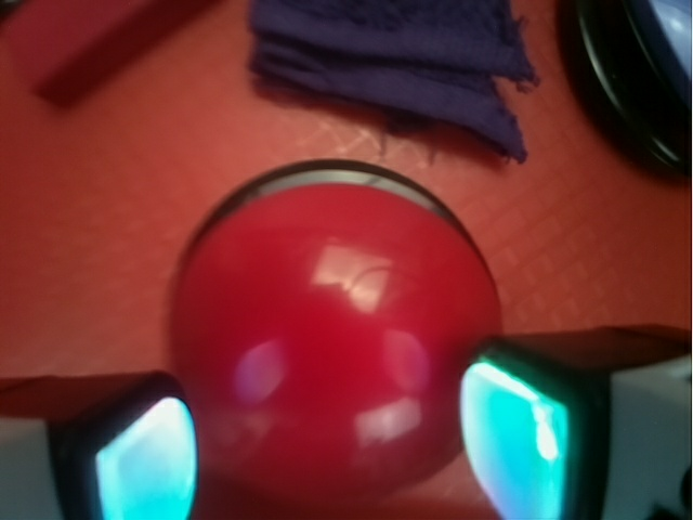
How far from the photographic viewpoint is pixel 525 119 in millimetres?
99

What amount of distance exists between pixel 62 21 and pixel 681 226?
0.617 feet

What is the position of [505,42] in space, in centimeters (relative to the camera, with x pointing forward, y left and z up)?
(8.1, -4.2, 5.3)

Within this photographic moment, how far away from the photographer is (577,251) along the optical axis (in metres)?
0.101

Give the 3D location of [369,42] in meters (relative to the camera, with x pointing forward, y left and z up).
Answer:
(0.082, -0.010, 0.052)

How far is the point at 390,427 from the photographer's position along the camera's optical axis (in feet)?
0.226

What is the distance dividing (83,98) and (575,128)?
14.2 centimetres

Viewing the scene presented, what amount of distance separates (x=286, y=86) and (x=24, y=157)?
8.1 centimetres

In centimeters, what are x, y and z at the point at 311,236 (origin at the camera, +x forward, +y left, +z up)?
(6.7, 0.3, 0.5)

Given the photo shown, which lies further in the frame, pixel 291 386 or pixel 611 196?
pixel 611 196

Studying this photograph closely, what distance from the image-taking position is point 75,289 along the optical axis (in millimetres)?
100

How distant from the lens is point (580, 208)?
10.0 cm

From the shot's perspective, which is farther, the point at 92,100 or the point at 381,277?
the point at 92,100

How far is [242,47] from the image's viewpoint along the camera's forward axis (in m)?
0.097

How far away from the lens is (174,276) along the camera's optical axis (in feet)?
0.329

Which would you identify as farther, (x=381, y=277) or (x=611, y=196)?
(x=611, y=196)

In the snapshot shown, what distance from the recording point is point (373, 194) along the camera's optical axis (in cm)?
6.9

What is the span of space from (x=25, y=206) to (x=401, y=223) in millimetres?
108

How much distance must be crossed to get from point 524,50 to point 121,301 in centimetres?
12.5

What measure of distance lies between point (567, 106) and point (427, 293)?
0.258ft

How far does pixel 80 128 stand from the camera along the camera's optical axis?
9.8cm
